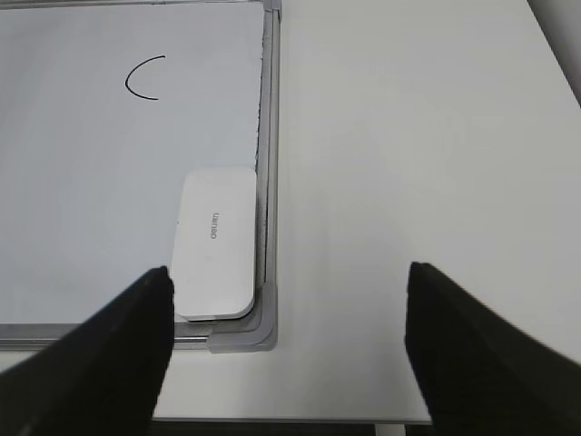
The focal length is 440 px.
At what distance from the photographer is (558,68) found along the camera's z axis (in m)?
0.46

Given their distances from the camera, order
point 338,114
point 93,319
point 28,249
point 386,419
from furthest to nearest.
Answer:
point 338,114, point 28,249, point 386,419, point 93,319

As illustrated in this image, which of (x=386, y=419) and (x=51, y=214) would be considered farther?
(x=51, y=214)

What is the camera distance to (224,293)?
309 millimetres

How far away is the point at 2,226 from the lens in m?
0.36

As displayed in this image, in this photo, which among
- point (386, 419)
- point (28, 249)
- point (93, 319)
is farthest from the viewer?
point (28, 249)

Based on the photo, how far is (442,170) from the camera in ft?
1.27

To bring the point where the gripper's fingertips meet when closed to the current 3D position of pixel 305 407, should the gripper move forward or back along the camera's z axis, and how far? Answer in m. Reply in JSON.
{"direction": "forward", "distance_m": 0.159}

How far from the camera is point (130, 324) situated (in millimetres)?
91

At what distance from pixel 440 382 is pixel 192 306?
228 millimetres

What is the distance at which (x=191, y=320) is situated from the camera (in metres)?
0.29

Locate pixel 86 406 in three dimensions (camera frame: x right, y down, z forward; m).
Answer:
(-0.033, 0.033, 0.072)

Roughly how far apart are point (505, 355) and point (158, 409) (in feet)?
0.85

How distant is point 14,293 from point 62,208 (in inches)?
3.04

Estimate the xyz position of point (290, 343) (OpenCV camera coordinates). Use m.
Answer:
(-0.001, 0.097, 0.304)

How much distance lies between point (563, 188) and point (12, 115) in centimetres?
51.1

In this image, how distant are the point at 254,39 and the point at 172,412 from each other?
0.39 m

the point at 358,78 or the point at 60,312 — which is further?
the point at 358,78

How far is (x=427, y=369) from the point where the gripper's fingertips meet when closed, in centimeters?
3.9

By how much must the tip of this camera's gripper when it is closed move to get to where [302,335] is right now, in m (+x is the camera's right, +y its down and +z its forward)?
(0.008, 0.067, 0.186)

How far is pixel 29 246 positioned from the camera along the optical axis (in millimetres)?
351

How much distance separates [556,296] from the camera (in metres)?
0.32

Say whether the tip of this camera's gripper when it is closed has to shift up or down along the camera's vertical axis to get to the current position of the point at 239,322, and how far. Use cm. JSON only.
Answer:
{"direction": "down", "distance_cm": 5.6}

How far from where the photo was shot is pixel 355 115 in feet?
1.42

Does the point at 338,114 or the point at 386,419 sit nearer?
the point at 386,419

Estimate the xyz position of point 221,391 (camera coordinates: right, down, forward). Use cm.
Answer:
(-4.6, 12.1, 28.8)

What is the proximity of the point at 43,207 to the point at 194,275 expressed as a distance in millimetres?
157
